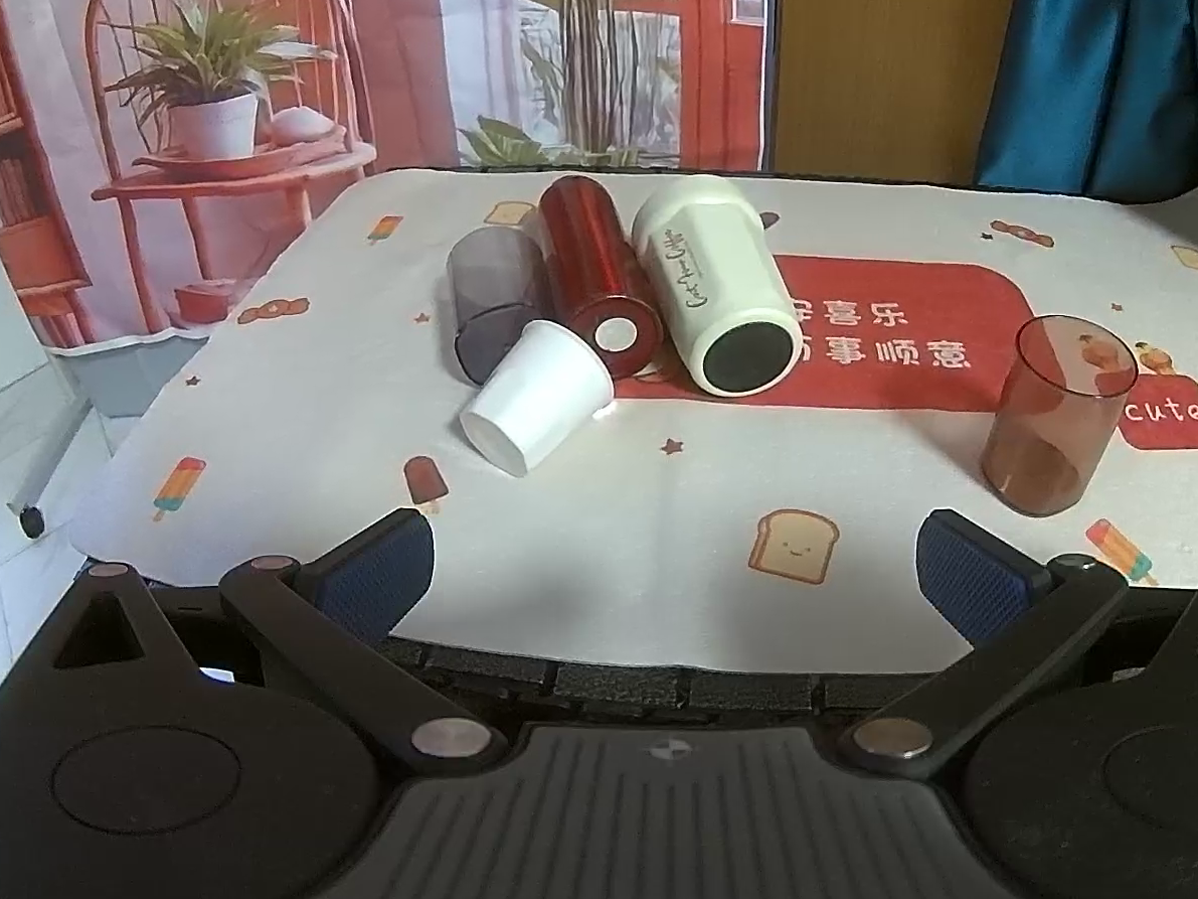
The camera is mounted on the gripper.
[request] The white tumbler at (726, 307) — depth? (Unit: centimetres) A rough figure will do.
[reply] Approx. 42 cm.
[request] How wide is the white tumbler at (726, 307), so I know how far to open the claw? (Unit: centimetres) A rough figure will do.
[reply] Approx. 7 cm.
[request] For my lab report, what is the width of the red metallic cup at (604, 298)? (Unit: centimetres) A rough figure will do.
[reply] Approx. 6 cm.
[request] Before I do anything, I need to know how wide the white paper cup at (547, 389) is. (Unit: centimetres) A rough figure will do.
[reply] Approx. 5 cm.
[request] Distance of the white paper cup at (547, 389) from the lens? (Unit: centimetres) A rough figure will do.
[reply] Approx. 39 cm.
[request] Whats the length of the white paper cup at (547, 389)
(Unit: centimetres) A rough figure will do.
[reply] Approx. 8 cm.
